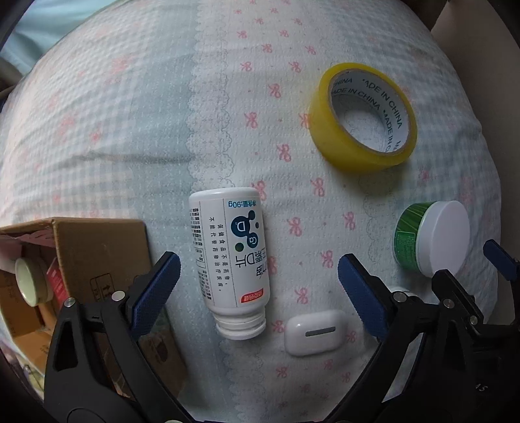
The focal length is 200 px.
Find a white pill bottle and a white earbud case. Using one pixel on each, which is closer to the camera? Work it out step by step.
White pill bottle: pixel (229, 257), depth ≈ 11.3 cm
White earbud case: pixel (314, 332), depth ≈ 13.5 cm
Compare the depths: 11.3 < 13.5
Answer: white pill bottle
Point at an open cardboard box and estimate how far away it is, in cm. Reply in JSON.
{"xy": [94, 257], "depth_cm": 8.2}
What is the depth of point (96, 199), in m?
0.15
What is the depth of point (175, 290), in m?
0.15
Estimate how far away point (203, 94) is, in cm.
16.4
